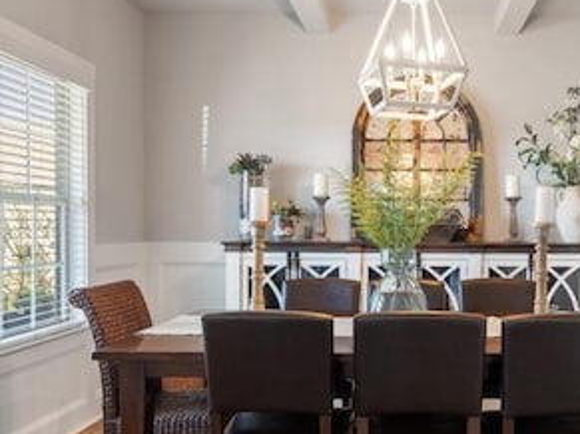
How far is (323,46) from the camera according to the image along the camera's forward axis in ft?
16.2

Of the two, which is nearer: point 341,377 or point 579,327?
point 579,327

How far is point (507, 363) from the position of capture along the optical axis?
6.57 ft

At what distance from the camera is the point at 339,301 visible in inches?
130

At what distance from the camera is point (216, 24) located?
508 cm

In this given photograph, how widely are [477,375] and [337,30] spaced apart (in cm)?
340

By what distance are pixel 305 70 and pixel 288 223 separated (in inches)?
43.0

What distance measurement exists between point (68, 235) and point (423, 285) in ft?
6.84

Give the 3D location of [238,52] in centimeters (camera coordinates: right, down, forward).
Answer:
(-33, -113, 505)

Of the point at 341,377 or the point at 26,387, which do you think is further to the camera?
the point at 26,387

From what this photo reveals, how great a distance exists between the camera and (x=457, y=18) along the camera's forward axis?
475cm

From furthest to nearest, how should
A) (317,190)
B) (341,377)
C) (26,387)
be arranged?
(317,190), (26,387), (341,377)

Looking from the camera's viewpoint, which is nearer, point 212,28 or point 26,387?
point 26,387

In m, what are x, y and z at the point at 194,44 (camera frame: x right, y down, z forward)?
(-0.63, -1.19, 5.11)

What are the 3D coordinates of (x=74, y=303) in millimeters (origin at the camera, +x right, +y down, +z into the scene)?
(-778, 328, 2750)

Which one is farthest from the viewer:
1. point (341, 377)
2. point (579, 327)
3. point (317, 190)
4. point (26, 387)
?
point (317, 190)

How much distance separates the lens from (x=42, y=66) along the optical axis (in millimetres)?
3834

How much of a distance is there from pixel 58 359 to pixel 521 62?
3.44m

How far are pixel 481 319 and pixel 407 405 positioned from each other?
1.15ft

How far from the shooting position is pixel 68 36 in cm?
416

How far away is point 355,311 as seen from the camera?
10.8 feet

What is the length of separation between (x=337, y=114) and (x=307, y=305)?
194 cm

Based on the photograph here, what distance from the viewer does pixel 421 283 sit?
10.2ft
